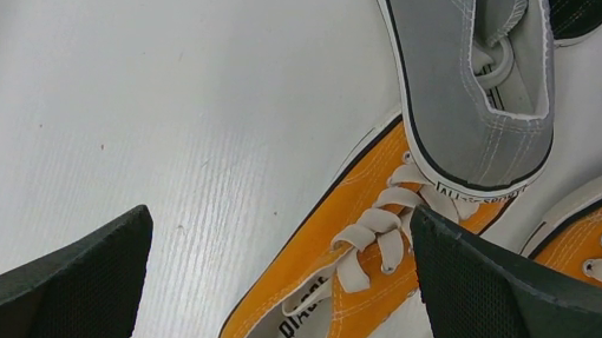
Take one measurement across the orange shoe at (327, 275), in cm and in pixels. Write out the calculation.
Actual span ≈ 6.7 cm
Edges: (291, 237), (376, 327)
Span in the image = √((376 - 291)² + (327 - 237)²) = 124 px
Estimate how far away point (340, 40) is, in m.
0.314
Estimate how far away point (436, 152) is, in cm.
21.4
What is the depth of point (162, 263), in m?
0.320
